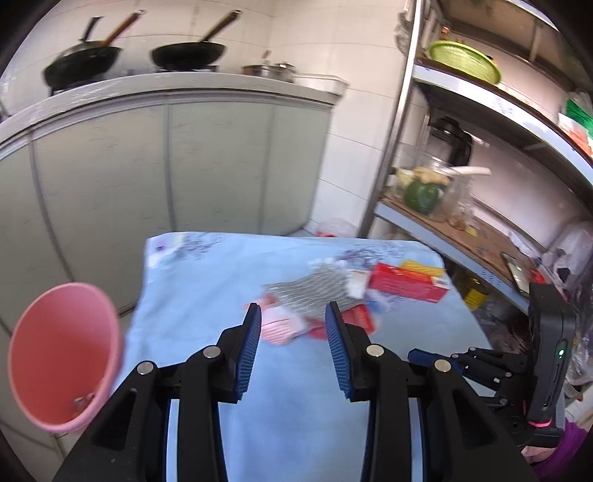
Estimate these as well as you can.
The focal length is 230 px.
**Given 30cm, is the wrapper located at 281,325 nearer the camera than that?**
Yes

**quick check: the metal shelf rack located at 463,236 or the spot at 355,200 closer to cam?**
The metal shelf rack located at 463,236

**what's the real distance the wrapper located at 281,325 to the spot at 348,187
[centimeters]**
96.8cm

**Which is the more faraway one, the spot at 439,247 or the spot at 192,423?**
The spot at 439,247

